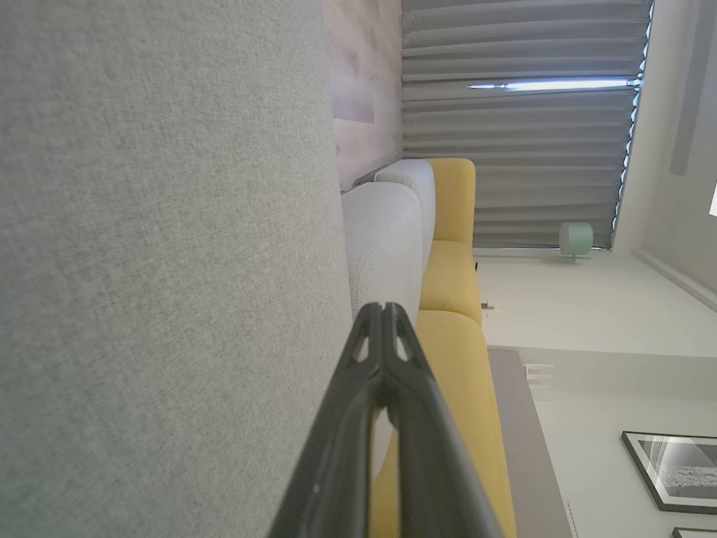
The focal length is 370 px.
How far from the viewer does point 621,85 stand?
3003 millimetres

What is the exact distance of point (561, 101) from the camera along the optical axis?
315.1 centimetres

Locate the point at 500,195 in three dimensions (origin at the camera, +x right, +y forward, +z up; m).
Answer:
(1.391, 3.530, 0.722)

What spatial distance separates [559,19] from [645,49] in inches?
29.98

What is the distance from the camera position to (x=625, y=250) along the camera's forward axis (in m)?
3.349

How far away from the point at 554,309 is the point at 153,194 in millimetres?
2619

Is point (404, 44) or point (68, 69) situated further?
point (404, 44)

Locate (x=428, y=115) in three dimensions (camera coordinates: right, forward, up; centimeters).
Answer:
(65.3, 343.2, 143.5)

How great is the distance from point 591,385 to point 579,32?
287.5 cm

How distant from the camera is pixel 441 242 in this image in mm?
2803

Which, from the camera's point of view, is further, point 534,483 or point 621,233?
point 621,233

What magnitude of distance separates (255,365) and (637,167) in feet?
13.019

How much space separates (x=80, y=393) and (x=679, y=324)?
2.854 metres

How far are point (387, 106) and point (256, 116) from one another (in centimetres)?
269.4

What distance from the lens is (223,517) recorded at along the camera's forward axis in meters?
0.173

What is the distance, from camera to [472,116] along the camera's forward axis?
11.012 ft

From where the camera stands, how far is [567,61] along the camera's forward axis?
3.042 meters

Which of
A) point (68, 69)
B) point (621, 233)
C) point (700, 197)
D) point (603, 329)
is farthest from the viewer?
point (621, 233)

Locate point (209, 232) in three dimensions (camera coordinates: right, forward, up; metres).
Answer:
(-0.065, 0.164, 0.016)

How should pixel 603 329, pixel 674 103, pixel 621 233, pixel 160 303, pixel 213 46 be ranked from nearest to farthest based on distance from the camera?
pixel 160 303
pixel 213 46
pixel 603 329
pixel 674 103
pixel 621 233

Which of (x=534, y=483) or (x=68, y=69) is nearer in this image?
(x=68, y=69)

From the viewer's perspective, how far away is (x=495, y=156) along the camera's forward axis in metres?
3.424

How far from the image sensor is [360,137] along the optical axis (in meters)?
1.950
